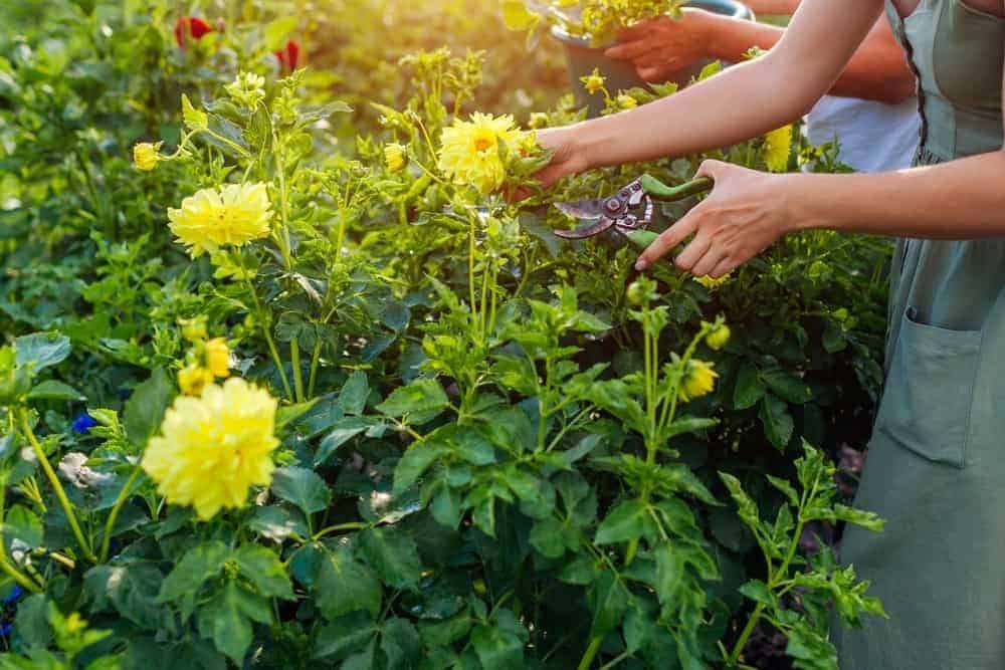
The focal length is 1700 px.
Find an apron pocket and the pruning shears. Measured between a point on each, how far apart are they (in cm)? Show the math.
Apron pocket: at (930, 390), depth ≈ 171.0 cm
Pruning shears: at (625, 207), depth ≈ 171.5 cm
Gap in the image plane ≈ 35.8 cm
Depth gap = 171.5 − 171.0 = 0.5 cm
Total distance = √(gap in the image plane² + depth gap²) = √(35.8² + 0.5²) = 35.8 cm
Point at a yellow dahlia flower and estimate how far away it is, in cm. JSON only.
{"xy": [214, 447], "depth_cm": 130.2}
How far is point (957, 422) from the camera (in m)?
1.686
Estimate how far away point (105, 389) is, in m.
2.090
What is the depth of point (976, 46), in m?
1.647
